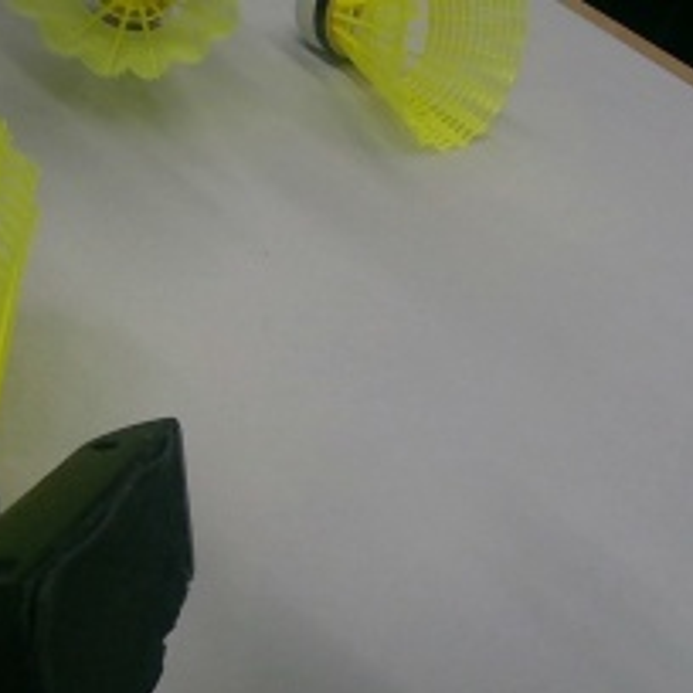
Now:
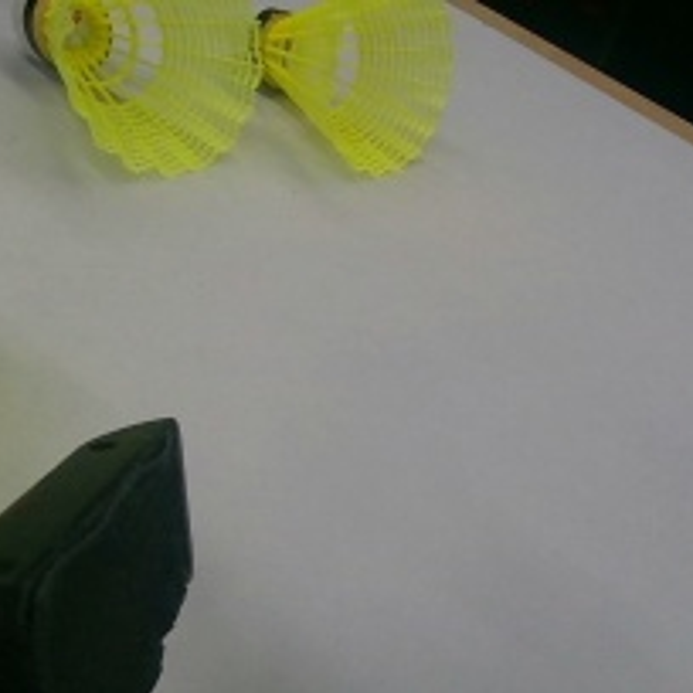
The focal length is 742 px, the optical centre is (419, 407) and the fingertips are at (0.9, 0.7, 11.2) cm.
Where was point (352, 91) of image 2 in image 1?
[420, 61]
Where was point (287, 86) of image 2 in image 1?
[354, 55]
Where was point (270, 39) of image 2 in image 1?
[338, 5]
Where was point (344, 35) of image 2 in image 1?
[415, 3]
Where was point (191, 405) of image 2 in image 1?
[254, 378]
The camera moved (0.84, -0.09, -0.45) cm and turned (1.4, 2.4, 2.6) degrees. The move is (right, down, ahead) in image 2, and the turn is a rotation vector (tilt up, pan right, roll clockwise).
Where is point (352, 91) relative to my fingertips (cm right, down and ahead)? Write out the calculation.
Same point in image 1: (420, 61)
Lens distortion: small
With the camera's turn undone = (420, 61) rotated by (-1.4, -2.4, -2.6) degrees = (374, 83)
Shift in x = 374 - 352 = 22 px
Pixels from centre = 374 - 419 = -45 px
Depth = (focal length * move right - pixels from centre * move ahead) / shift = (742 * 0.84 - (-45) * (-0.45)) / 22 = (623.28 - 20.25) / 22 = 603.03 / 22 = 27.4 cm
Right of the camera = (x - centre x) * depth / focal length = (352 - 419) * 27.4 / 742 = -2.5 cm
Down from the camera = (y - centre y) * depth / focal length = (91 - 407) * 27.4 / 742 = -11.7 cm
From the fingertips = (right, down, depth) - fingertips = (-2.5, -11.7, 27.4) - (0.9, 0.7, 11.2) = (-3.4, -12.4, 16.2) cm
Is that point where the fingertips would close? no
